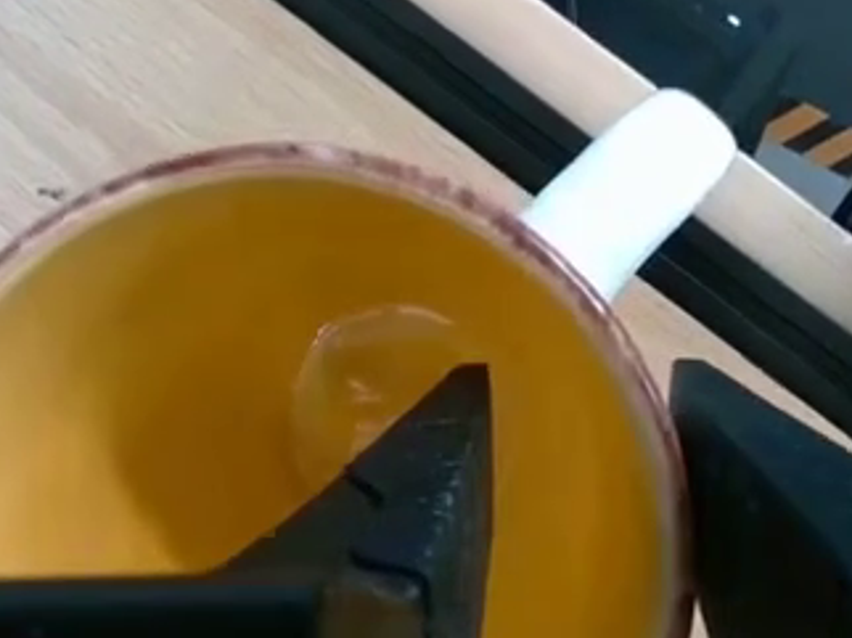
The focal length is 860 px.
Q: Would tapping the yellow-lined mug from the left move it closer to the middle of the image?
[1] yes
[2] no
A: 1
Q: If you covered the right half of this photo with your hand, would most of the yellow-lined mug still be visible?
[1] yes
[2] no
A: 1
